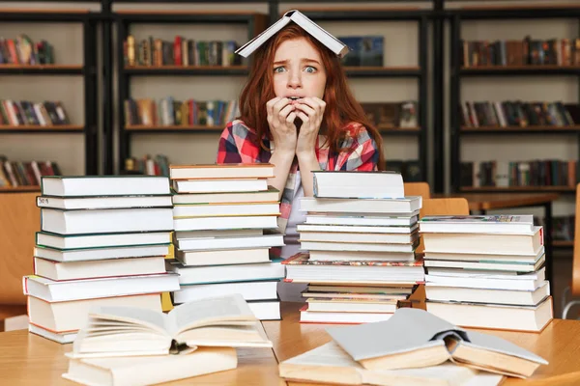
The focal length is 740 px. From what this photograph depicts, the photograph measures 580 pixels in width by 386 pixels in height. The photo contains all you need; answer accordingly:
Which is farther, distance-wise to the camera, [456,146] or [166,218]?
[456,146]

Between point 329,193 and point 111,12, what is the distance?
503 centimetres

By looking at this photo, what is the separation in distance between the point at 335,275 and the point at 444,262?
184 mm

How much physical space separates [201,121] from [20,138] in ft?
4.96

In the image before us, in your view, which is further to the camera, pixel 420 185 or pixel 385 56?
pixel 385 56

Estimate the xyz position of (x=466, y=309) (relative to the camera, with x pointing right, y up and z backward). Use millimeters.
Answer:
(293, -194, -1236)

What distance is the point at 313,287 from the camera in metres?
1.30

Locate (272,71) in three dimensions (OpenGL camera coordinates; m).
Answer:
(-0.04, 0.29, -1.77)

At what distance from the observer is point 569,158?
6.07m

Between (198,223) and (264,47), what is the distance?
27.6 inches

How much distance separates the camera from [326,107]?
190 centimetres

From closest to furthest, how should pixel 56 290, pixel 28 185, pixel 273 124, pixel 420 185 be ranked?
1. pixel 56 290
2. pixel 273 124
3. pixel 420 185
4. pixel 28 185

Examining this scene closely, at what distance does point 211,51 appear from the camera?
5801 mm

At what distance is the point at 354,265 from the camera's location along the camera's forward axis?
1271 millimetres

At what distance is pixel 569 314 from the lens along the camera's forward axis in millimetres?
4023

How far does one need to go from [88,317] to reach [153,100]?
495cm

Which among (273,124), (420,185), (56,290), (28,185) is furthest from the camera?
(28,185)

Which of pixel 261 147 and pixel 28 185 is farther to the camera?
pixel 28 185

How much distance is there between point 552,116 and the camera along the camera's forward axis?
231 inches

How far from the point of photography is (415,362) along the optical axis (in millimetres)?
917

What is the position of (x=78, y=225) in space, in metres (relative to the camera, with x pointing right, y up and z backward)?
(-0.34, -0.05, -1.19)

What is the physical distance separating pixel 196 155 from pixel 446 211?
417cm

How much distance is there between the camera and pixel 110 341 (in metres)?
0.97
